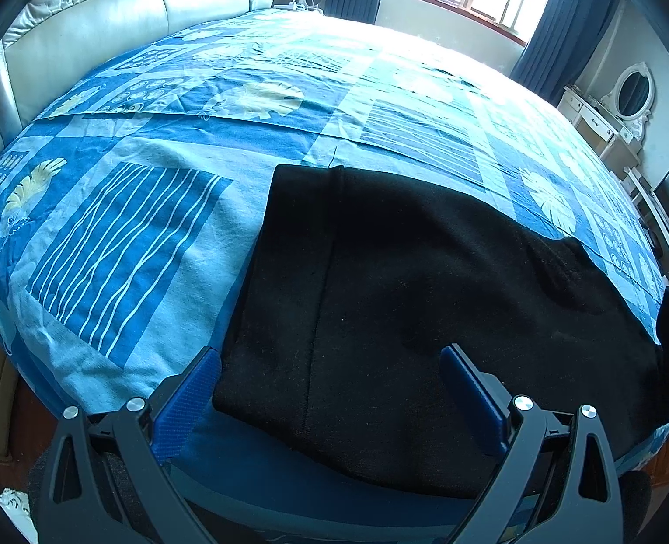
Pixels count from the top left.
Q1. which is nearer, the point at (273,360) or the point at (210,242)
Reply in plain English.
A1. I'd say the point at (273,360).

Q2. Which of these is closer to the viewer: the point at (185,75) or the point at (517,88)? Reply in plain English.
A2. It's the point at (185,75).

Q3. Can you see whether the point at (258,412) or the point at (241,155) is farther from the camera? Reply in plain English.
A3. The point at (241,155), it's more distant.

